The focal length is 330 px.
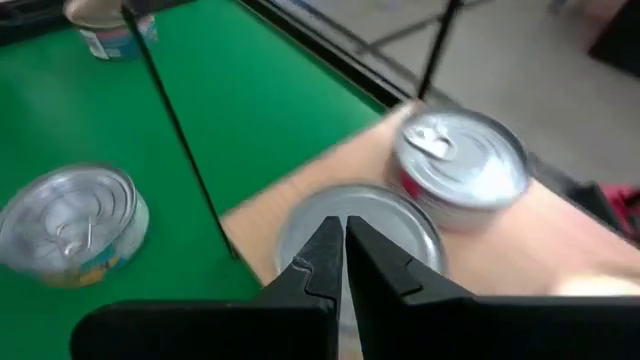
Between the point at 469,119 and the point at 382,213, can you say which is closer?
the point at 382,213

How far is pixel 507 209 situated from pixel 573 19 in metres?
2.720

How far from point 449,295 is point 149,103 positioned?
356mm

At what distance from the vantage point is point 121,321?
0.034 meters

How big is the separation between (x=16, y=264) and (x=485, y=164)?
0.295m

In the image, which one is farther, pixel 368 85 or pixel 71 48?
pixel 71 48

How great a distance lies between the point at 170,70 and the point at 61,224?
0.713ft

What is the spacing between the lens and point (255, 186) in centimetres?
27.9

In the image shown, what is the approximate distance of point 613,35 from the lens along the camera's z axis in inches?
69.98

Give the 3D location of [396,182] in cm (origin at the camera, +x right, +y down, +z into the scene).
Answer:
(4.9, 0.3, 20.6)

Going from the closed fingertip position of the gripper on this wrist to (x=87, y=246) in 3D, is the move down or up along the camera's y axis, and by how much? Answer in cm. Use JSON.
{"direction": "down", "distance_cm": 2.6}

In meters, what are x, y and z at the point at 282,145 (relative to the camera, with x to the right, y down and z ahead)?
(-0.034, -0.030, 0.309)

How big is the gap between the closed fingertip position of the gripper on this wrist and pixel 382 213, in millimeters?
66

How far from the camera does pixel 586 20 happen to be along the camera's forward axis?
84.48 inches

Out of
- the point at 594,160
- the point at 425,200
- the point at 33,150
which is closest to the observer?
the point at 425,200

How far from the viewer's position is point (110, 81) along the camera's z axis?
35.5 centimetres

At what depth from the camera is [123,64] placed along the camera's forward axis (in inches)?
14.71

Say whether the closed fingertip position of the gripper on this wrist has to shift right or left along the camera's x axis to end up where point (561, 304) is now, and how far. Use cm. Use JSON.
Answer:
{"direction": "right", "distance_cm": 1.6}

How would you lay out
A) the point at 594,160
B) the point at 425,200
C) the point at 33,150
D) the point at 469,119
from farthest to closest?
the point at 594,160
the point at 33,150
the point at 469,119
the point at 425,200

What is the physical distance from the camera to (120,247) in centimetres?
21.9

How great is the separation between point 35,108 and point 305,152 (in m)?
0.279

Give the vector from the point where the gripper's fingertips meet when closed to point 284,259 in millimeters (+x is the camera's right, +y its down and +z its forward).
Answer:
(-28, 23, 55)

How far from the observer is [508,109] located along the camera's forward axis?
1.627 metres

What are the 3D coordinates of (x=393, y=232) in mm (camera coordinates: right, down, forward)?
(37, 28, 163)

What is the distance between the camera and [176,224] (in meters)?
0.254

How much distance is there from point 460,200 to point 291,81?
24.6 cm
